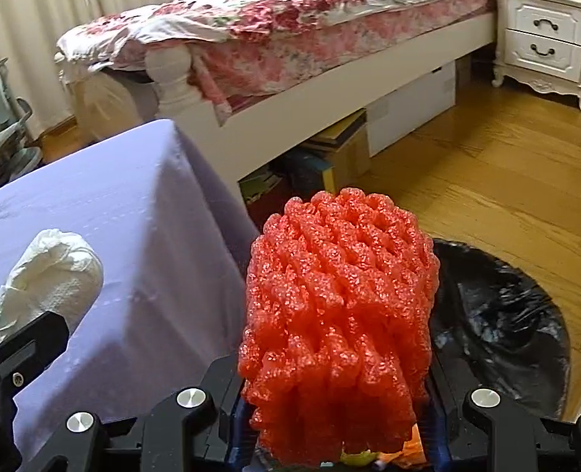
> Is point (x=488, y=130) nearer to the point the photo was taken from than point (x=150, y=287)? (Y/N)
N
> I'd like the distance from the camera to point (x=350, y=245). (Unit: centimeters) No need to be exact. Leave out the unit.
8
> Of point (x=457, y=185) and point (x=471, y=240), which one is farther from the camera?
point (x=457, y=185)
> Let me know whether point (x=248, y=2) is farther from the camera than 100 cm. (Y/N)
N
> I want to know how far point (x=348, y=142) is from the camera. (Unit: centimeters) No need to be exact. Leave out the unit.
114
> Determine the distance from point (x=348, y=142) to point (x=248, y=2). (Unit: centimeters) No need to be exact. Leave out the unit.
52
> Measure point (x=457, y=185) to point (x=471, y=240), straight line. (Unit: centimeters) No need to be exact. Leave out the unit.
26
